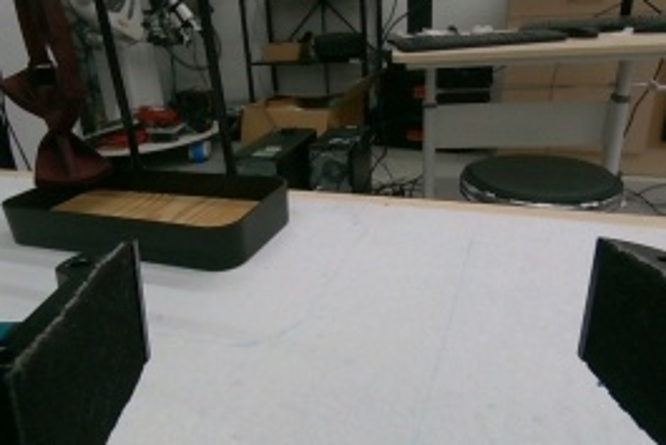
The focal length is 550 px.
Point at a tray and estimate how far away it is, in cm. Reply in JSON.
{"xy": [152, 237], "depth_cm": 34.5}
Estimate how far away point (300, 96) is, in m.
3.087
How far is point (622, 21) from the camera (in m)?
1.515
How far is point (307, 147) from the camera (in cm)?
183.8
